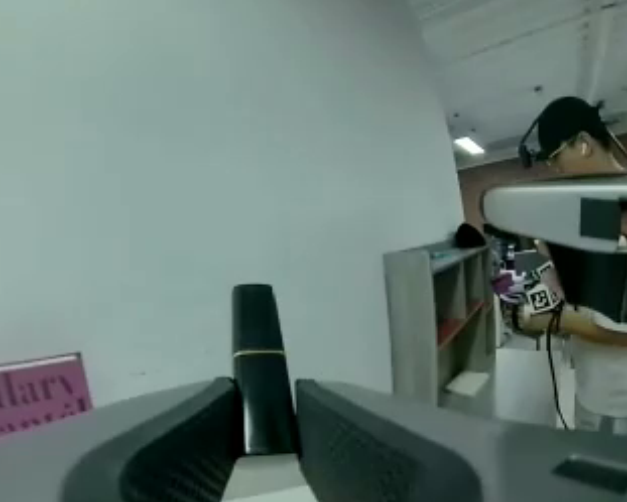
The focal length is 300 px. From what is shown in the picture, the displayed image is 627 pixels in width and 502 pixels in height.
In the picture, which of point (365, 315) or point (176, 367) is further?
point (365, 315)

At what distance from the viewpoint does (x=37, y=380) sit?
21.2cm

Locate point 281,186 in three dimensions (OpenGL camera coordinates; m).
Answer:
(-0.062, 0.128, -0.586)

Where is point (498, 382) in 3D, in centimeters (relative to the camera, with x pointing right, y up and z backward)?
(78.7, -54.4, -116.5)

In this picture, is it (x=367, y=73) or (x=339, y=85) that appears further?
(x=367, y=73)

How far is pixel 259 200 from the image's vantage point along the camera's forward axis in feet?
1.78

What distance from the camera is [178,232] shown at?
418 millimetres

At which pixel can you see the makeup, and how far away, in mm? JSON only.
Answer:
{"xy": [261, 351], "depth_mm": 121}

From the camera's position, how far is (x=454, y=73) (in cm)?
254.4

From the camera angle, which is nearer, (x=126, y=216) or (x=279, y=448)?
(x=279, y=448)

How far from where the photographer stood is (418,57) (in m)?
1.40

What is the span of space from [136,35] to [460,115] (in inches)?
161.04

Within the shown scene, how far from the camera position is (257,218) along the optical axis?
53.5 centimetres

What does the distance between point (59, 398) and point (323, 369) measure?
515 millimetres

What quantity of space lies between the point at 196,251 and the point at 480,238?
1320 mm

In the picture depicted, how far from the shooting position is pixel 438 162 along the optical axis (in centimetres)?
135.5

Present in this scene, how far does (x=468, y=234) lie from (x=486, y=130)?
3.62 meters

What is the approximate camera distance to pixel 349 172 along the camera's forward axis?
776mm
